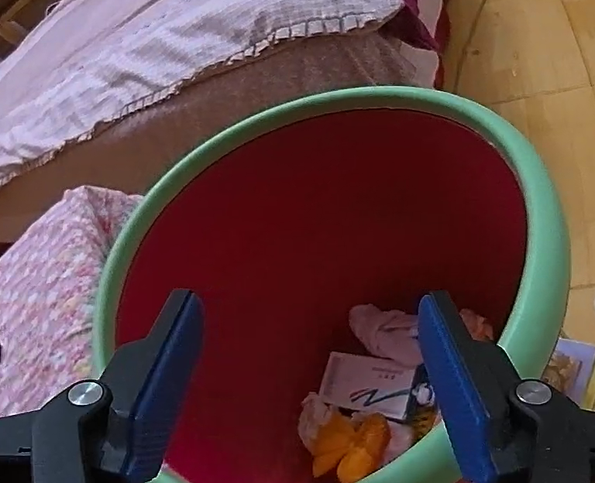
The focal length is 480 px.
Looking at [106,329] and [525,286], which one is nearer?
[525,286]

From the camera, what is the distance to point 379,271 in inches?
15.00

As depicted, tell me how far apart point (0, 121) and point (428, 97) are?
5.121ft

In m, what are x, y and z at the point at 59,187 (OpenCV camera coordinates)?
(-0.600, -0.119, 1.096)

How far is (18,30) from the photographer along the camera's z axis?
212.9cm

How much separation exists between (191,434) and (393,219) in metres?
0.20

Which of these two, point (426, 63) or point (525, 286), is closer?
point (525, 286)

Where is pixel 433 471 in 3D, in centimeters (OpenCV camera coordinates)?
(4.0, 7.2, 13.1)

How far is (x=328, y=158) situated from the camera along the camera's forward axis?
0.30m

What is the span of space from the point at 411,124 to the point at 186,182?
14.4cm

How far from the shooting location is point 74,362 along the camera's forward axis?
274 mm

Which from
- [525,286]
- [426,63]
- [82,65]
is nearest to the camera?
[525,286]

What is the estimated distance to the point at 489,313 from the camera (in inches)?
13.92

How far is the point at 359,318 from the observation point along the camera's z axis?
41.6 cm

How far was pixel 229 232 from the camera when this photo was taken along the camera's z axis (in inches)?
12.67

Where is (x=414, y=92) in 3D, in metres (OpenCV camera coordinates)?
(0.064, -0.080, 0.247)

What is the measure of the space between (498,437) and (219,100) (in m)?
0.74

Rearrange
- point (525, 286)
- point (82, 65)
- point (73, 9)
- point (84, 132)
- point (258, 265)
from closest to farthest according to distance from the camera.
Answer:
point (525, 286)
point (258, 265)
point (84, 132)
point (82, 65)
point (73, 9)

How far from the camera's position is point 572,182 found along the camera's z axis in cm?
79.1

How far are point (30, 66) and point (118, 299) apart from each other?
1.90 metres

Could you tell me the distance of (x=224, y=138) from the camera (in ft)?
0.98

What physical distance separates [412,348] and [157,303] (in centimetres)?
20.5

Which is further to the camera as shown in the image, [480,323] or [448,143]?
[480,323]
